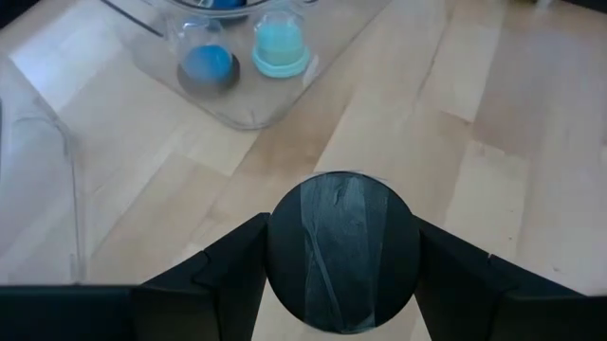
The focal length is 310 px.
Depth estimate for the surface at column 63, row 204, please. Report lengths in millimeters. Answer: The camera is 193 mm from the surface at column 63, row 204.
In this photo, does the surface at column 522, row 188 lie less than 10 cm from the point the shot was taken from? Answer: no
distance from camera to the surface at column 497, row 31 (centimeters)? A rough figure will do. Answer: Looks like 27 cm.
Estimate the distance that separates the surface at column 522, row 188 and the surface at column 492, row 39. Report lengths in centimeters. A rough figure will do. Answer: I get 14 cm.
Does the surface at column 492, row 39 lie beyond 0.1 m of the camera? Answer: yes
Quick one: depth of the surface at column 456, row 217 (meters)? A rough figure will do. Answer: Somewhere near 0.20 m.
